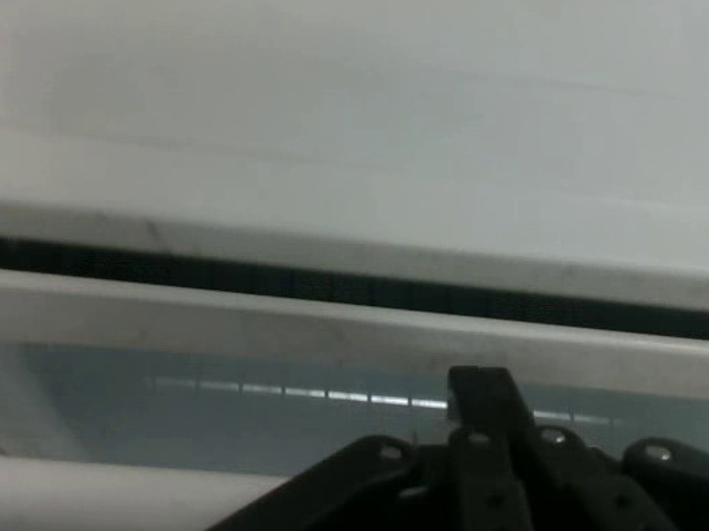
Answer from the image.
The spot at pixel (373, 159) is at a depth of 0.200 m.
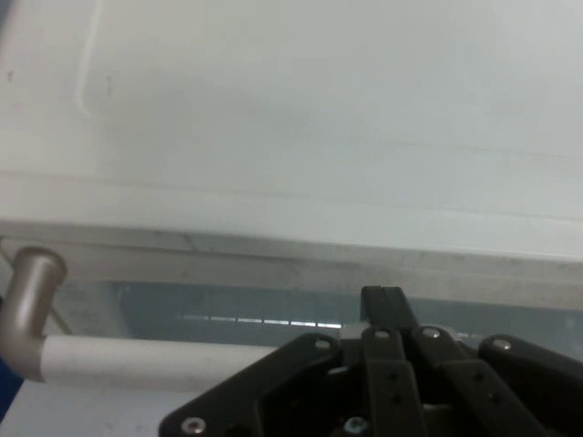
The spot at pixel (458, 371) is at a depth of 0.114 m.
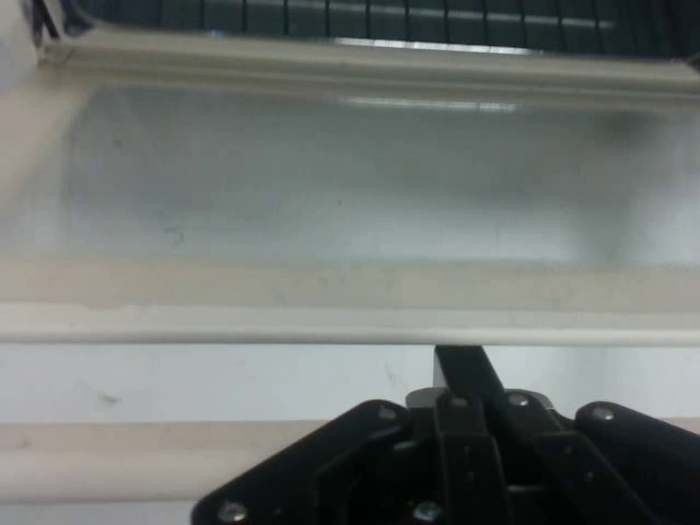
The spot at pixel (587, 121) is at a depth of 0.452 m.
